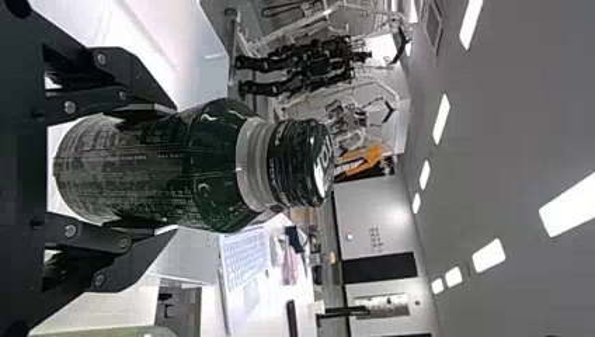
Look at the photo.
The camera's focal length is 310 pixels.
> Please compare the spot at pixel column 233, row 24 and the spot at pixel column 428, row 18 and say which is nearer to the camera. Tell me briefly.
Pretty sure it's the spot at pixel column 233, row 24.
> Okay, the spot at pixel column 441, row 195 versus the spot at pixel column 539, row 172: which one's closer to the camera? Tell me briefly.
Pretty sure it's the spot at pixel column 539, row 172.
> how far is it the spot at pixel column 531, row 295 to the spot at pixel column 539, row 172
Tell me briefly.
approx 1.45 m
